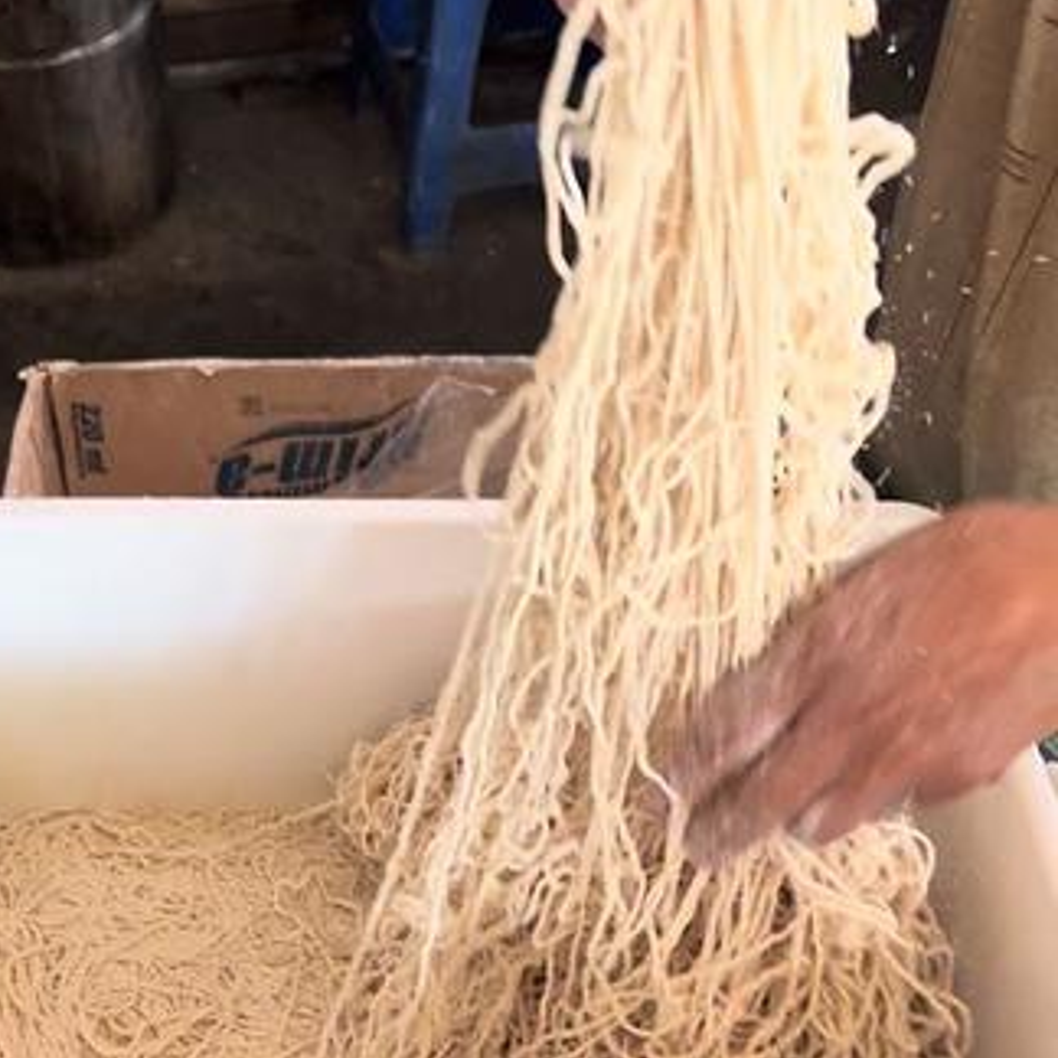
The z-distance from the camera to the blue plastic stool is 283cm.
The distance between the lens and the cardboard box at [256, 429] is 209cm.
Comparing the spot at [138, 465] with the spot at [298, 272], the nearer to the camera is the spot at [138, 465].
